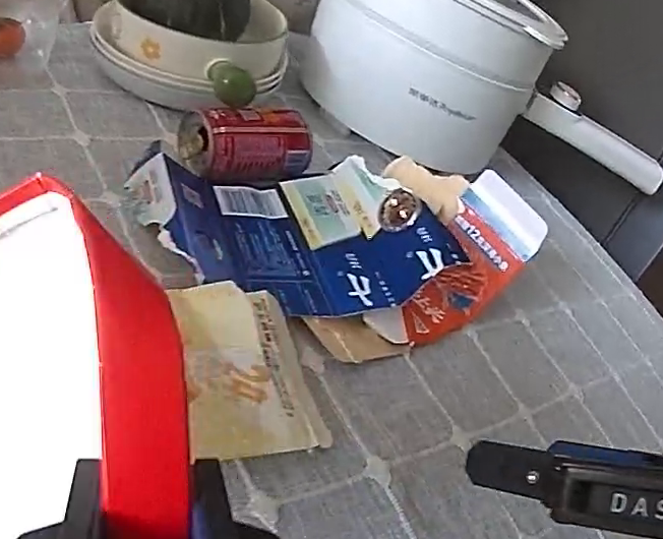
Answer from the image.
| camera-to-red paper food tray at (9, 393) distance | 5.8 inches |
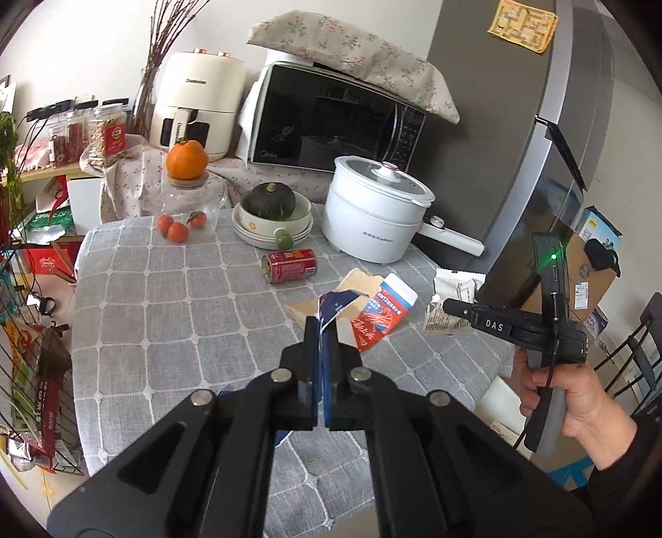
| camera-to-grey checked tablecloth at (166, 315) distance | 11.9 inches |
